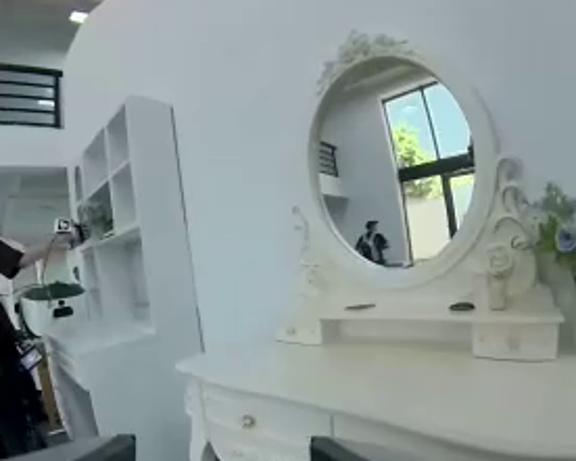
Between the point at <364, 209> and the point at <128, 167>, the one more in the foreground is the point at <364, 209>.
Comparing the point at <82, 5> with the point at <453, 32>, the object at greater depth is the point at <82, 5>.
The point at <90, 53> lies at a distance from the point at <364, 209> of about 2.74 meters.
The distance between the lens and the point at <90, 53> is 2.27 meters.
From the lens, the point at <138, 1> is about 1.75 meters away.
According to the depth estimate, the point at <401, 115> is 0.86 meters from the camera.
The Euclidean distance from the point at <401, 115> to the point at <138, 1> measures 1.94 meters.
